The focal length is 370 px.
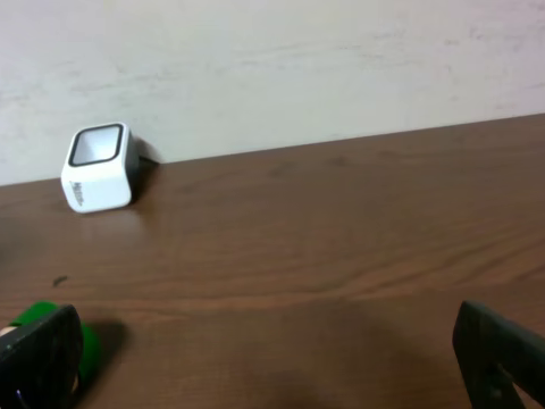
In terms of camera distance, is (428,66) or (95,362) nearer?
(95,362)

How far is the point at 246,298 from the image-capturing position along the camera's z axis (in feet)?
1.080

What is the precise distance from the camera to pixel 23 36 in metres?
0.510

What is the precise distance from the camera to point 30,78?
1.772 feet

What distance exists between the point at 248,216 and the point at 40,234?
27.9 cm

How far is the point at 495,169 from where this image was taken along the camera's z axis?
45.5 cm

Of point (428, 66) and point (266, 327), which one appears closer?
point (266, 327)

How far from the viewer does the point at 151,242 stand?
42.3 centimetres

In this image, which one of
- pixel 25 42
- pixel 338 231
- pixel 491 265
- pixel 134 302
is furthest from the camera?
pixel 25 42

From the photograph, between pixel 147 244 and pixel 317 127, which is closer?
pixel 147 244

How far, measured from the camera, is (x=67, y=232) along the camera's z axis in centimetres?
46.9

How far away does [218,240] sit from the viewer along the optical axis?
1.342ft

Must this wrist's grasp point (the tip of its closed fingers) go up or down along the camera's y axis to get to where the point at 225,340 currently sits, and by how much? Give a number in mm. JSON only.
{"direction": "down", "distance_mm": 74}

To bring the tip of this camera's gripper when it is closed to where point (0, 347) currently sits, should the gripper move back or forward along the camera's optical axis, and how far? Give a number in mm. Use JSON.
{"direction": "back", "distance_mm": 27}

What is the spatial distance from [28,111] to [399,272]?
58.7cm

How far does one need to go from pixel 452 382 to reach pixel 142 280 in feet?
0.929

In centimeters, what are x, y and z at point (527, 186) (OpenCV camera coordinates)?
(28.5, -2.0, 41.5)

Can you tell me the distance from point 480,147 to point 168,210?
432 millimetres

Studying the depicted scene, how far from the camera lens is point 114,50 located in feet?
1.711

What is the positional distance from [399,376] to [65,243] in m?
0.400

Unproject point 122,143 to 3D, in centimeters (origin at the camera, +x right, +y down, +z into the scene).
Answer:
(-21.2, -8.6, 51.2)

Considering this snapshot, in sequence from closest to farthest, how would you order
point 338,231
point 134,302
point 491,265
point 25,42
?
point 491,265 < point 134,302 < point 338,231 < point 25,42

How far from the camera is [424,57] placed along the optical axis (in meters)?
0.532

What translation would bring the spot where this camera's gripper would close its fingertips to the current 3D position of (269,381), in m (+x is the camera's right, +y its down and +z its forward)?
(0.000, 0.090, 0.164)

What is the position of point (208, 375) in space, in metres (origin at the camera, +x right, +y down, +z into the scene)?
(-0.047, 0.125, 0.269)

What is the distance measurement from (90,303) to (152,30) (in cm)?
37.6

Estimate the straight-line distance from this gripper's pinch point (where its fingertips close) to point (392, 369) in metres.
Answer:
0.196
